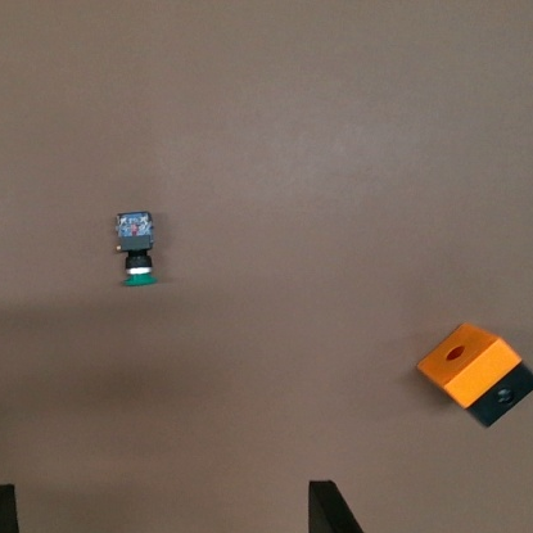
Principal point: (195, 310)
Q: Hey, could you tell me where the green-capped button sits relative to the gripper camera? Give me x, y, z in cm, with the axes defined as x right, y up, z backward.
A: (-6.3, 6.9, -53.6)
